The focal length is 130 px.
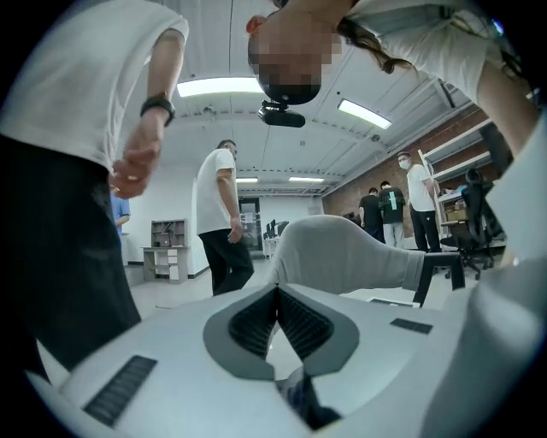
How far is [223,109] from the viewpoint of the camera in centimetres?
166.2

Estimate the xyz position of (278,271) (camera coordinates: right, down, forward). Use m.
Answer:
(0.012, 0.121, 0.286)

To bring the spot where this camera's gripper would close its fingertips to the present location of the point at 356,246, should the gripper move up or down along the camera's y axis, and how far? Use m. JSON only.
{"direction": "down", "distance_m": 0.035}

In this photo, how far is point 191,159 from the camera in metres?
2.811

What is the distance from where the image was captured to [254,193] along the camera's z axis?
15.605 feet

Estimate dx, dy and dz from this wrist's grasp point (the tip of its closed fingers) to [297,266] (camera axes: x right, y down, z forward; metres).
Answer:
(0.060, 0.076, 0.230)

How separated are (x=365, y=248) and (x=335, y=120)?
2.801 m

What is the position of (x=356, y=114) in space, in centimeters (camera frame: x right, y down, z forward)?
(130.6, -164.9, 145.7)

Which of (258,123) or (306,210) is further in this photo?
(306,210)

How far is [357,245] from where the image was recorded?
373mm

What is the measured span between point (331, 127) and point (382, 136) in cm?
152.0

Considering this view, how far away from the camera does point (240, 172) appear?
148.77 inches

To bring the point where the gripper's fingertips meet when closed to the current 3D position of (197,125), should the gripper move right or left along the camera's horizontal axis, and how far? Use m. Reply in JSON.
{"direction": "left", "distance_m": 1.270}

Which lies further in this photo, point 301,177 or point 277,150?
point 301,177

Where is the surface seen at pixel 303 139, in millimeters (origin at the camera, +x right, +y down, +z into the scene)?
(702, -1849, 2622)

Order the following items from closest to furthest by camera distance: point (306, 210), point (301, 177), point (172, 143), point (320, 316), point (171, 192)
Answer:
point (320, 316) → point (172, 143) → point (171, 192) → point (301, 177) → point (306, 210)

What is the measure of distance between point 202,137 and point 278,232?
2.605m

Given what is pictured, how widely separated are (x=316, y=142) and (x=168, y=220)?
3849 mm

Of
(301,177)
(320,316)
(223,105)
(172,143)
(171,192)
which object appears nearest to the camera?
(320,316)

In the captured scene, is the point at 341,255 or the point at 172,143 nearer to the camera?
the point at 341,255

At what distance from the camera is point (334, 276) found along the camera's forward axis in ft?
1.159

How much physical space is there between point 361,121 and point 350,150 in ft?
3.094

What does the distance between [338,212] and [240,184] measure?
152.76 inches

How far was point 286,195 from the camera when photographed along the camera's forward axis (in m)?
5.221

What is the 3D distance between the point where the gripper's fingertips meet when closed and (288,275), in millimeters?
218

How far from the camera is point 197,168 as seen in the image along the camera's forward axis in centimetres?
294.5

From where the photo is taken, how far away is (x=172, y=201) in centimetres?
253.8
